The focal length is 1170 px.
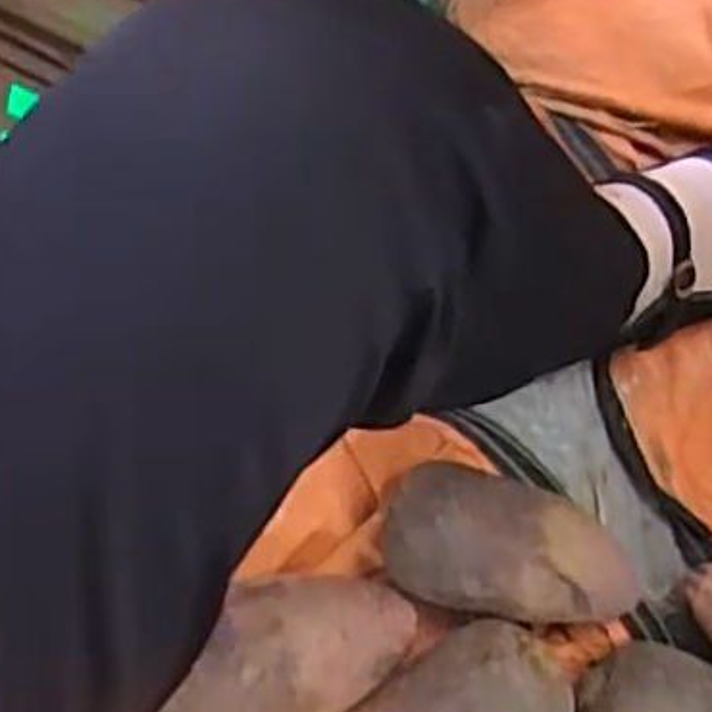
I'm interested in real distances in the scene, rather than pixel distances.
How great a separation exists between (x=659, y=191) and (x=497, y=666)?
0.253 meters

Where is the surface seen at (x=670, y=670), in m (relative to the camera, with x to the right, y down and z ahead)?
(0.154, 0.153, 0.602)

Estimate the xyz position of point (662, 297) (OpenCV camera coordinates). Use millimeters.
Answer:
(157, -31, 611)

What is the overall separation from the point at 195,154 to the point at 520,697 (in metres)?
0.378

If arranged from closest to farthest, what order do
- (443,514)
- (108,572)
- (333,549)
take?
(108,572) < (443,514) < (333,549)

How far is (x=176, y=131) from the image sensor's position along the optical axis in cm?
28.4

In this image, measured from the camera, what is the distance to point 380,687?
1.972 ft

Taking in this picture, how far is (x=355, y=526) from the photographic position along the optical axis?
2.182 feet

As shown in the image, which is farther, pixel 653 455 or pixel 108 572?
pixel 653 455

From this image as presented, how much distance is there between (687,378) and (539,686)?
0.198 m

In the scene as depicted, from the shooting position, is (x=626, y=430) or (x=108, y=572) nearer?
(x=108, y=572)

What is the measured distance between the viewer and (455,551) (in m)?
0.595

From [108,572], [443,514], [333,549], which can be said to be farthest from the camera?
[333,549]

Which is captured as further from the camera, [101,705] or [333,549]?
[333,549]

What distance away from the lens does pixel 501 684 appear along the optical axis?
0.580 m

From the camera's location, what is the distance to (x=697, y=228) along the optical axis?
0.632 meters

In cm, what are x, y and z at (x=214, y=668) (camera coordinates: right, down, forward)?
(-6.8, 14.8, 57.6)

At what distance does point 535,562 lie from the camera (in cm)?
59.4

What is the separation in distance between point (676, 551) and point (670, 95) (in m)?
0.262

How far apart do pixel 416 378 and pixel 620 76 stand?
0.442 meters

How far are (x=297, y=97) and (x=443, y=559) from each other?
1.175ft

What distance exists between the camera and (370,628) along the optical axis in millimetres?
604

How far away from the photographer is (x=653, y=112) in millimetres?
689
